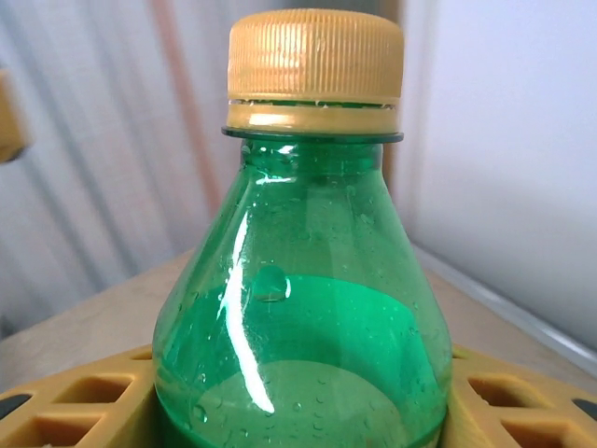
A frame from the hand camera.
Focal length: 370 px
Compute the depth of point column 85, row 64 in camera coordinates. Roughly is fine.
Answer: 24 in
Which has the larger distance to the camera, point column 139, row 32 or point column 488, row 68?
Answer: point column 139, row 32
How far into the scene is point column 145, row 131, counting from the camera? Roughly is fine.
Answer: 28 in
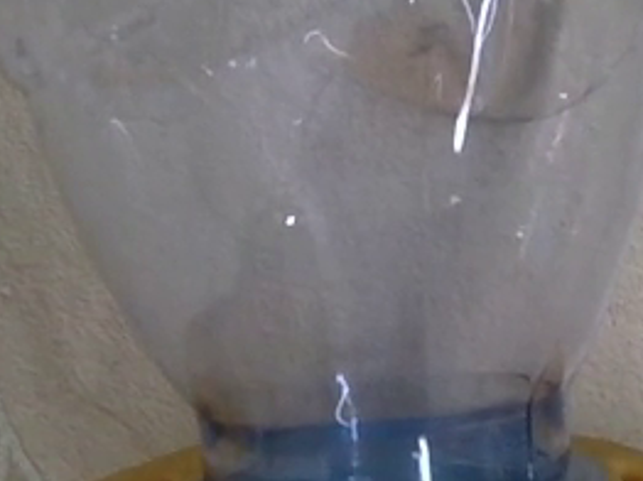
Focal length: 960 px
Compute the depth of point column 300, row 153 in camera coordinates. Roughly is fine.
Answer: 4 in
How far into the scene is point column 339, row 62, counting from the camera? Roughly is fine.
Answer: 4 in
